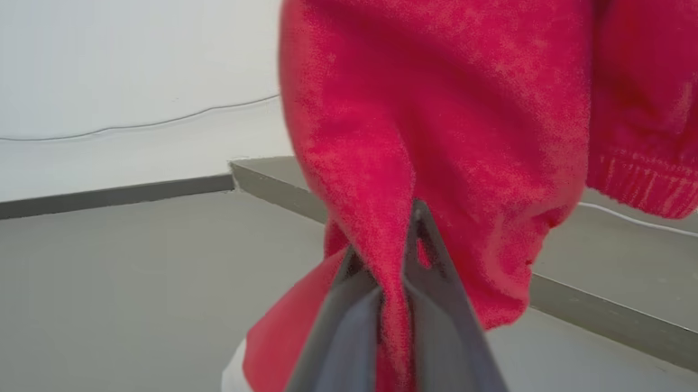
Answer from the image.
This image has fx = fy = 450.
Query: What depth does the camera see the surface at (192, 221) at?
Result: 104.0 centimetres.
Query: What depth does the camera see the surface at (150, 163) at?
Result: 108.9 centimetres.
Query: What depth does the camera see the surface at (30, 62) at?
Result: 93.0 centimetres.
